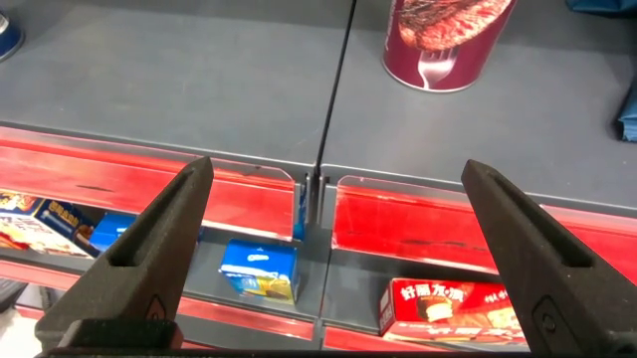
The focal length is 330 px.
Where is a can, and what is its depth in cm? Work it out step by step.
Pixel: (443, 31)
Endpoints: (385, 46), (493, 46)
Size in pixels = 493 − 385 = 108 px
True size ≈ 6.7 cm
Distance from the camera = focal length × true size ÷ size in pixels = 330 × 6.7 ÷ 108 = 20.5 cm
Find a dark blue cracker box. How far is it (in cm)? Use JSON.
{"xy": [43, 223], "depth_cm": 48.6}
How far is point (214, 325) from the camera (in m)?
0.575
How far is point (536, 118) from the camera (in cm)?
20.8
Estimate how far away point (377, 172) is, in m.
0.187
